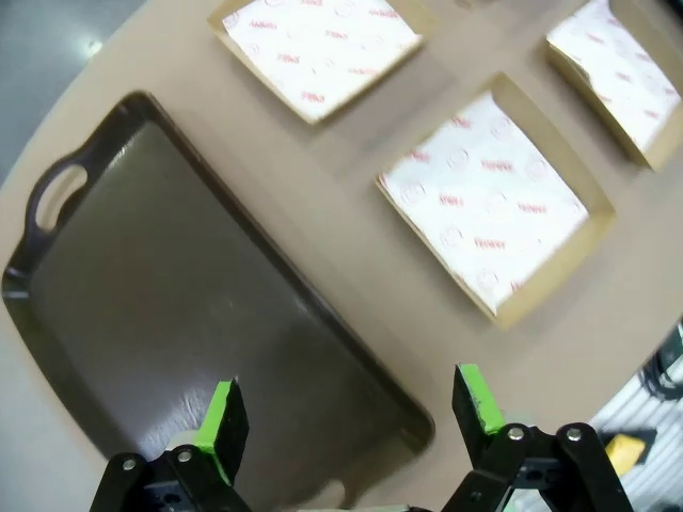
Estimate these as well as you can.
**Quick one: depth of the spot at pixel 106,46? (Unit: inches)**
Roughly 12.2 inches.

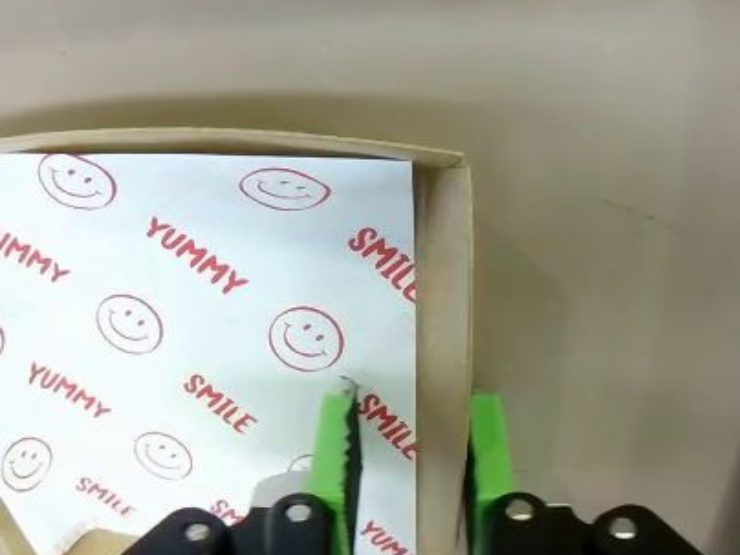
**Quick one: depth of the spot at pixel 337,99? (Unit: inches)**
Roughly 5.3 inches.

